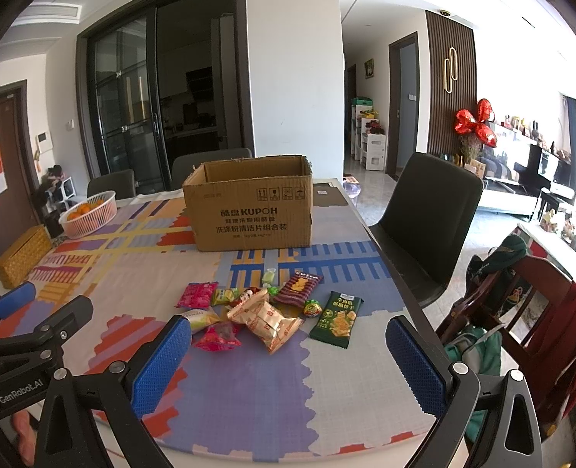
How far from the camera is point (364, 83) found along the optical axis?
12.403ft

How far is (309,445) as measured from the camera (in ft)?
0.54

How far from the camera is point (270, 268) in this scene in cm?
40.7

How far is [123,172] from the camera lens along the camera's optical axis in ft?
2.91

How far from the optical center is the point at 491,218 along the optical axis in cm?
212.9

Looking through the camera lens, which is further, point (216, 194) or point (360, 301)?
point (216, 194)

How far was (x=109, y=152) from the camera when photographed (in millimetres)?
1580

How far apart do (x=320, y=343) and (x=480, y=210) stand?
318.3cm

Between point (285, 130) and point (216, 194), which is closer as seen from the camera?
point (216, 194)

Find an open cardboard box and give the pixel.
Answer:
(249, 208)

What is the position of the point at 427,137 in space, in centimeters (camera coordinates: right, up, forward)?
(149.6, 106.1, 209.0)

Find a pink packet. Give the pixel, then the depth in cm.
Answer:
[197,295], 33.1 cm

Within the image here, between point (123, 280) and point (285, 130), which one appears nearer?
point (123, 280)

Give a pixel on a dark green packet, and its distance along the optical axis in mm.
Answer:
(337, 318), 301 mm

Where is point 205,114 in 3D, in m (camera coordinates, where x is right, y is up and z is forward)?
(-1.334, 1.972, 3.362)

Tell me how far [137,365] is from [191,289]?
308 millimetres

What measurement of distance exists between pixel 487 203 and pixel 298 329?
3.22 m

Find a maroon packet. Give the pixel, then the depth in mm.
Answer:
[299, 287], 344 mm

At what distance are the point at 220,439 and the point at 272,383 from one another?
92mm

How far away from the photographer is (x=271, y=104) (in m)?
1.35

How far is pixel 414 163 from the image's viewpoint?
0.79m

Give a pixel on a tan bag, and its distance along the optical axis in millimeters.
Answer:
(270, 322), 274 millimeters
